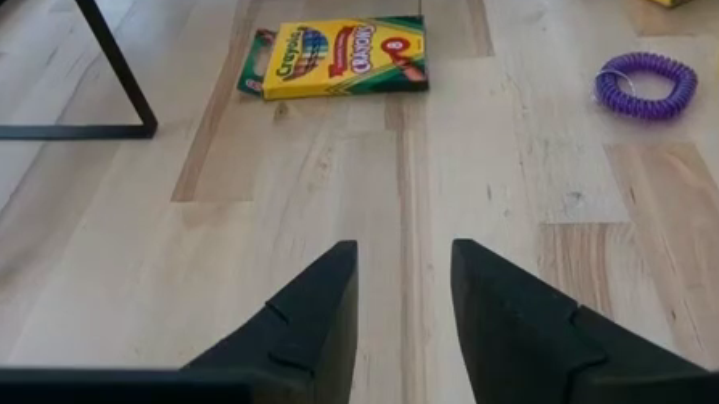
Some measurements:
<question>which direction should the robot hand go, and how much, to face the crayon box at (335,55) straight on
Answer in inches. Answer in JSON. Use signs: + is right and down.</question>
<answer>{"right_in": -1.1, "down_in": -0.4}</answer>
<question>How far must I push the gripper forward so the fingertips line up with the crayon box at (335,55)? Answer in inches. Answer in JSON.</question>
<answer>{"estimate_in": 9.0}</answer>
